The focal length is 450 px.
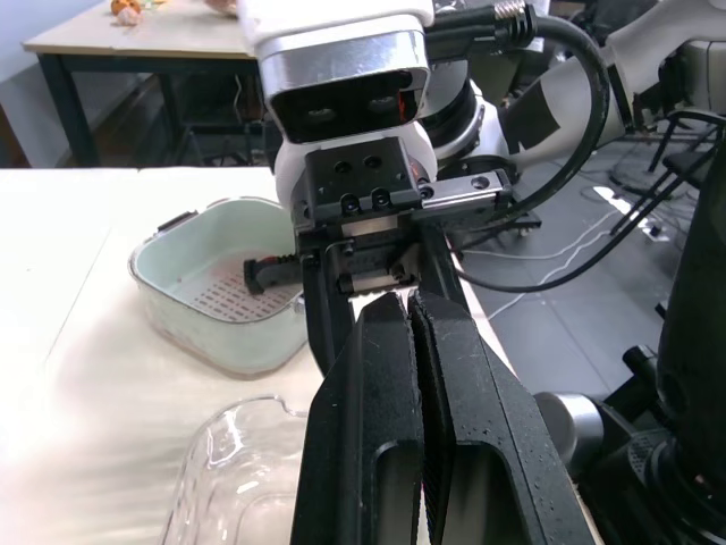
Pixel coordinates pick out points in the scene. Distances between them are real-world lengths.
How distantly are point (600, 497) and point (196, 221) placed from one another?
461 millimetres

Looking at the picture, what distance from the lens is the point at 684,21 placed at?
0.256 meters

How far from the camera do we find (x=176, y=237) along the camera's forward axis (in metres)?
0.396

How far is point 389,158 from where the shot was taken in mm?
140

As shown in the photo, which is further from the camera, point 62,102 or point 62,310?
point 62,102

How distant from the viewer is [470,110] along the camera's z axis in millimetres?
274

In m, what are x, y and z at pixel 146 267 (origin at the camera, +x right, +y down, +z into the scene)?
(-0.179, -0.004, 0.366)

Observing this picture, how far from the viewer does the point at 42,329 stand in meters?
0.387

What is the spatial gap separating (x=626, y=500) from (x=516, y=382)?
429mm

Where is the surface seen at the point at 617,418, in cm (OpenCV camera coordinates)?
(26.7, 15.5, 46.9)

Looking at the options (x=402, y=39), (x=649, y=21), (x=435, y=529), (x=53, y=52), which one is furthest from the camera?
(x=53, y=52)

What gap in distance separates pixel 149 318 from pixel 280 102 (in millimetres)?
350

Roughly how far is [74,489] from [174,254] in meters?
0.196

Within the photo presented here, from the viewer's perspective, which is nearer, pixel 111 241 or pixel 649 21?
pixel 649 21

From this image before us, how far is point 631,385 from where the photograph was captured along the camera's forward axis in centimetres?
62.8

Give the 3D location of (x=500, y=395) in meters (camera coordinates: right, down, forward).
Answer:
(0.019, 0.017, 0.063)

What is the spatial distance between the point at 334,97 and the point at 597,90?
9.5 centimetres

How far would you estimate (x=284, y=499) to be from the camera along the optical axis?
0.952 ft

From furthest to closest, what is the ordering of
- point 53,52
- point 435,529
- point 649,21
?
point 53,52 > point 649,21 > point 435,529

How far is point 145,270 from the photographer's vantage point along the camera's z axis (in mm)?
363

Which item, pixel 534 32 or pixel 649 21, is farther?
pixel 649 21

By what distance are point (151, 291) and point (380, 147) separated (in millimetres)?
257

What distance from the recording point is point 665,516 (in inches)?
14.03
